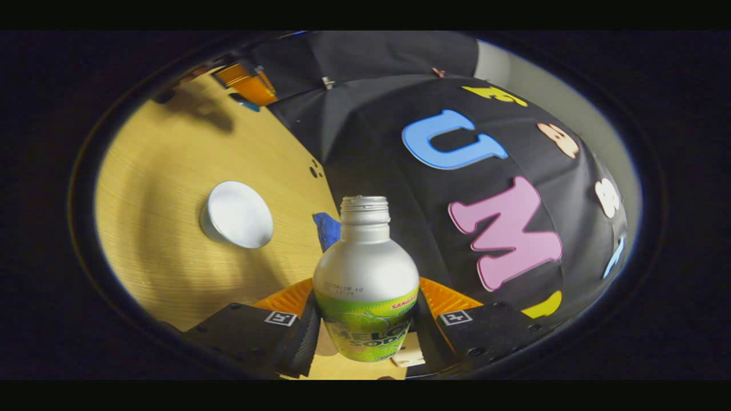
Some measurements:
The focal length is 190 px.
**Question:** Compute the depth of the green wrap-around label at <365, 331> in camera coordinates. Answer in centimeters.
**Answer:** Depth: 9.0 cm.

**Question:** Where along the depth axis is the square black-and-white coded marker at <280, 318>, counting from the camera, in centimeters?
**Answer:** The camera is 7.0 cm from the square black-and-white coded marker at <280, 318>.

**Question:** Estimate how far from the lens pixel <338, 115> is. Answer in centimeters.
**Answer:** 55.3 cm.

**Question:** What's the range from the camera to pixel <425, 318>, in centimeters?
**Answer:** Close to 8.4 cm.

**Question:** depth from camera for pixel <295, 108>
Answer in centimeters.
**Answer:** Approximately 54.1 cm.

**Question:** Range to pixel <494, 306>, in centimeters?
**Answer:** Looks like 7.1 cm.

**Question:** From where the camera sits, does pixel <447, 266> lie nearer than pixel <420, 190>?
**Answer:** yes

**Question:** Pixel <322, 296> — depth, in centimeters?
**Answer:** 9.3 cm.

